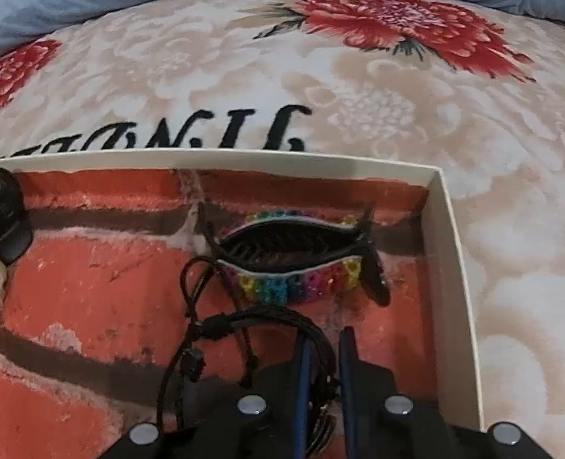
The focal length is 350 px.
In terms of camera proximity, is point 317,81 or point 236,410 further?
point 317,81

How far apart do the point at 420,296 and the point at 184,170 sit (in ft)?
0.411

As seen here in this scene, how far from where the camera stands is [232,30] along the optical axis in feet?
1.045

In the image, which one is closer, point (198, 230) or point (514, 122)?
point (198, 230)

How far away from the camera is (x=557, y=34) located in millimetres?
365

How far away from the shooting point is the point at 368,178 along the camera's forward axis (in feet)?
0.506

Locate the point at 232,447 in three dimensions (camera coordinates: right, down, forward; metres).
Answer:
(-0.011, 0.043, 0.061)

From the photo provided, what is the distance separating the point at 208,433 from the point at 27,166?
0.642 feet

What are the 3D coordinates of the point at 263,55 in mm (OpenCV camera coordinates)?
(-19, -144, 268)

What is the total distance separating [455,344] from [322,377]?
0.050 m

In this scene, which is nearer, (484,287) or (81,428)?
(81,428)

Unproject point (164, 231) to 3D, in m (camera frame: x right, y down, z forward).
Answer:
(-0.060, 0.001, 0.171)

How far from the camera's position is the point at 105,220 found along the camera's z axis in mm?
177

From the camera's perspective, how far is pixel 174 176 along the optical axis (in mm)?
171

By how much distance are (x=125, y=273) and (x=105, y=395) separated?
0.059 metres

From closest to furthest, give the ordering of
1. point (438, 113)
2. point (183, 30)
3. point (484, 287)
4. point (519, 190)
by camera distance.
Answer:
1. point (484, 287)
2. point (519, 190)
3. point (438, 113)
4. point (183, 30)

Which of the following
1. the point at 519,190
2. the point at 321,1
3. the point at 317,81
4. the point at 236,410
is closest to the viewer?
the point at 236,410

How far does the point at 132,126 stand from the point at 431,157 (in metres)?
0.197

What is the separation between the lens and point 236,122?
0.720 feet

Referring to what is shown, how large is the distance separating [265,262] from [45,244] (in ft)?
0.446

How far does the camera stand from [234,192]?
0.563 ft

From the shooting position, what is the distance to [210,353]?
5.28 inches

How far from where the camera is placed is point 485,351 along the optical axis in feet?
0.403
